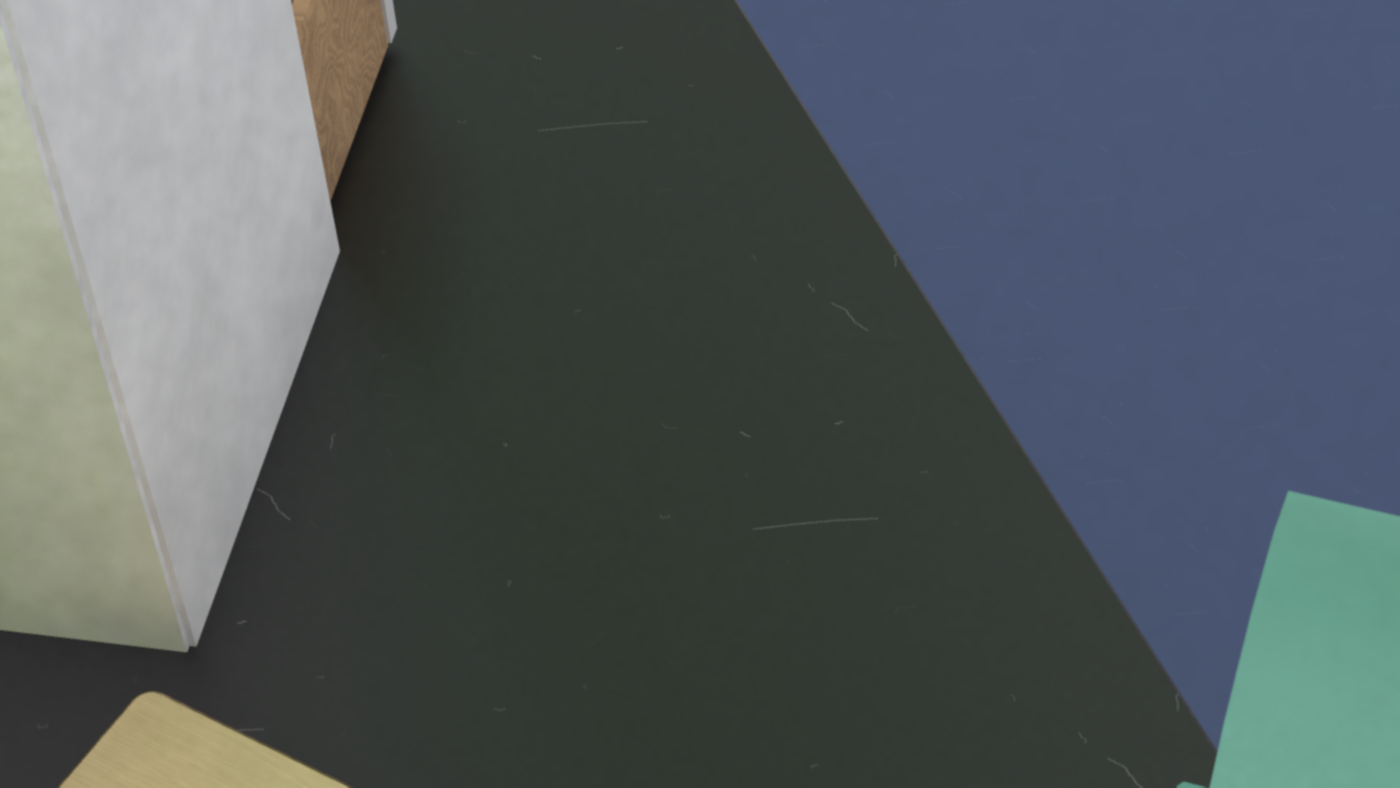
**How far does the spot at (x=217, y=316) lie from the point of view of this shot?
Options: 0.63 m | 1.20 m**
1.20 m

**How far does the spot at (x=184, y=355) lie from the point of view of this shot?
Options: 0.73 m | 1.16 m | 0.28 m | 0.45 m**
1.16 m

**How far does the spot at (x=1223, y=367) lie from the point of view of this shot?
Options: 5.52 m | 11.92 m | 2.56 m**
2.56 m

**How far does the spot at (x=1353, y=200) lie from the point of view of this shot?
Options: 1.30 m | 0.63 m | 2.69 m**
2.69 m

**How far does the spot at (x=185, y=56) lie from the point of view of this shot?
Options: 2.28 m | 4.61 m | 1.13 m**
1.13 m

**How far does the spot at (x=935, y=278) lie from the point of view of this shot?
Options: 2.64 m | 3.94 m**
2.64 m

**Work out how far the spot at (x=1224, y=689) is from the camera's viewpoint.
Options: 9.35 m | 2.32 m | 4.66 m | 18.77 m**
2.32 m

